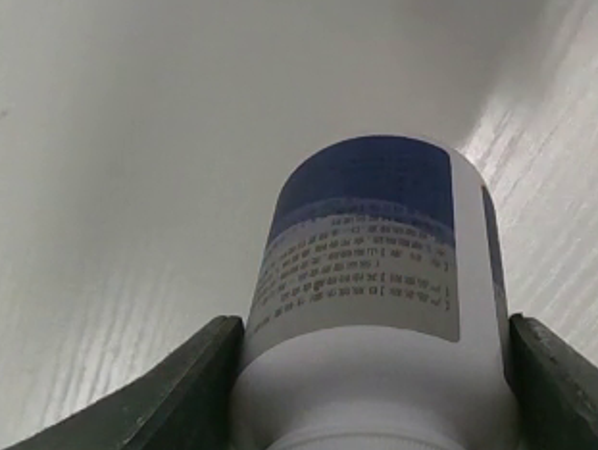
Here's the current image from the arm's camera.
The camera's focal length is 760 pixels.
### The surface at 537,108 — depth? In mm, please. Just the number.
198

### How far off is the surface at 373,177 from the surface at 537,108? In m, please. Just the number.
0.079

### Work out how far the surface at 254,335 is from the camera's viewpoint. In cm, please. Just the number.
12.7

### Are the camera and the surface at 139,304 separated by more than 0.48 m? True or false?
false

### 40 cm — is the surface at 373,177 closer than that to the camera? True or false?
true

